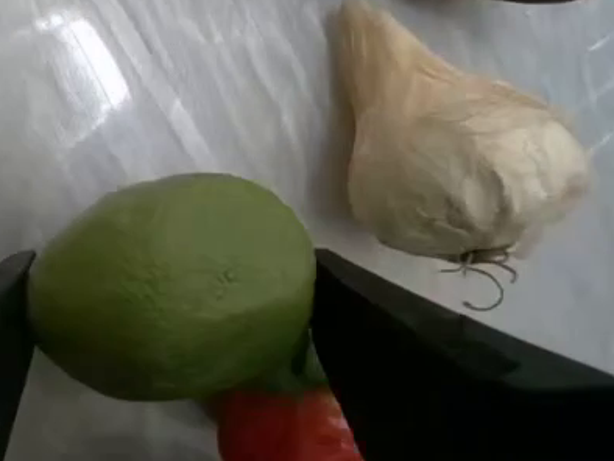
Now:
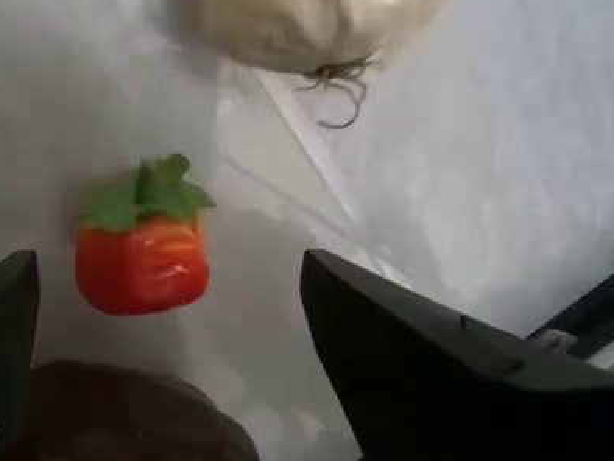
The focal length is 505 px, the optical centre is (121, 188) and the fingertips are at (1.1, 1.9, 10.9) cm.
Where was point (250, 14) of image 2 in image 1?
[415, 198]
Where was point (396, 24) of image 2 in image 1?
[540, 218]
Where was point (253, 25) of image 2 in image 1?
[417, 208]
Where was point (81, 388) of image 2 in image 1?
out of view
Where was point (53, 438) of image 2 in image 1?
out of view
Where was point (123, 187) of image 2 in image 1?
[286, 354]
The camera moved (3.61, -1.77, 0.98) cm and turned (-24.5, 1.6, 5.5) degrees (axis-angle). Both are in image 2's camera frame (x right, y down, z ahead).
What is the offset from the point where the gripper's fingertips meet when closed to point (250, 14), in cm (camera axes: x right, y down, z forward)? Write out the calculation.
Match in image 1: (415, 198)
Lens distortion: small
Without the rotation = (415, 198) rotated by (24.5, -1.6, -5.5) degrees = (413, -60)
Parallax in x = 413 - 250 = 163 px
Pixels from centre = 413 - 121 = 292 px
Depth = (focal length * move right - pixels from centre * move ahead) / parallax = (505 * 3.61 - 292 * 0.98) / 163 = (1823.05 - 286.16) / 163 = 1536.89 / 163 = 9.4 cm
Right of the camera = (x - centre x) * depth / focal length = (250 - 121) * 9.4 / 505 = 2.4 cm
Down from the camera = (y - centre y) * depth / focal length = (14 - 188) * 9.4 / 505 = -3.2 cm
Offset = (right, down, depth) - fingertips = (2.4, -3.2, 9.4) - (1.1, 1.9, 10.9) = (1.3, -5.1, -1.5) cm
Would the fingertips close on that exact spot? no
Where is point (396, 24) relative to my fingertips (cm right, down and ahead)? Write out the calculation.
Match in image 1: (540, 218)
Lens distortion: small
Without the rotation = (540, 218) rotated by (24.5, -1.6, -5.5) degrees = (542, -49)
Parallax in x = 542 - 396 = 146 px
Pixels from centre = 542 - 121 = 421 px
Depth = (focal length * move right - pixels from centre * move ahead) / parallax = (505 * 3.61 - 421 * 0.98) / 146 = (1823.05 - 412.58) / 146 = 1410.47 / 146 = 9.7 cm
Right of the camera = (x - centre x) * depth / focal length = (396 - 121) * 9.7 / 505 = 5.3 cm
Down from the camera = (y - centre y) * depth / focal length = (24 - 188) * 9.7 / 505 = -3.2 cm
Offset = (right, down, depth) - fingertips = (5.3, -3.2, 9.7) - (1.1, 1.9, 10.9) = (4.2, -5.1, -1.2) cm
Would the fingertips close on that exact spot? no
